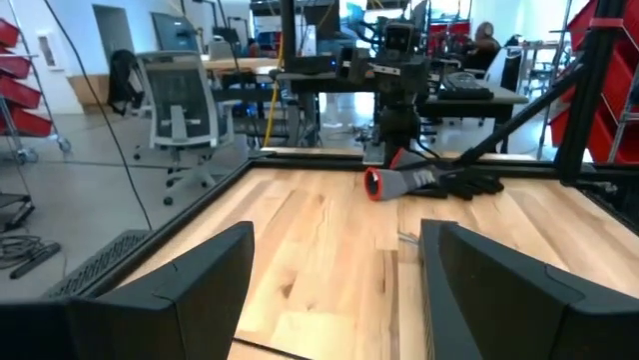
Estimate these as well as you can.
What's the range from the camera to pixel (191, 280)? I'd say 65 mm.
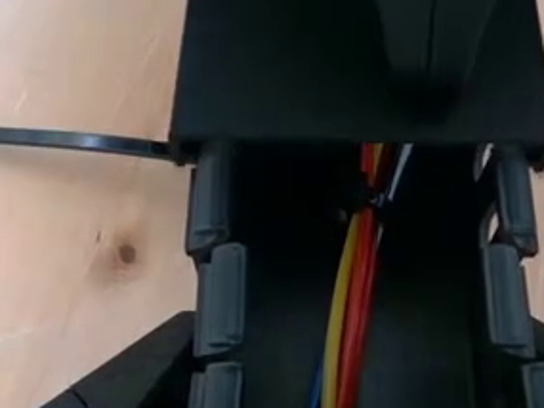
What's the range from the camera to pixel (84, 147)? I'd say 137 mm.
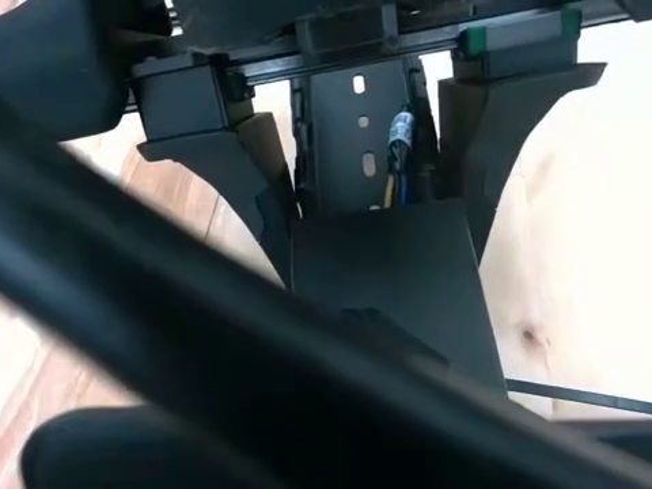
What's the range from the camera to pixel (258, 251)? I'd say 190 mm.
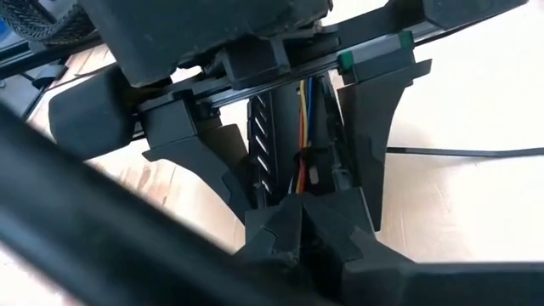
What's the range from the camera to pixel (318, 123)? I'd say 155 mm.
